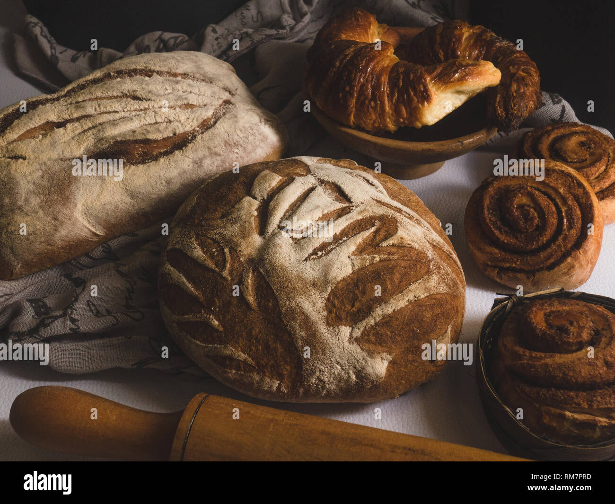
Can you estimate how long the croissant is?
18.5 cm
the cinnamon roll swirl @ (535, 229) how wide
9.7 cm
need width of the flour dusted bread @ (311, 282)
20.1 cm
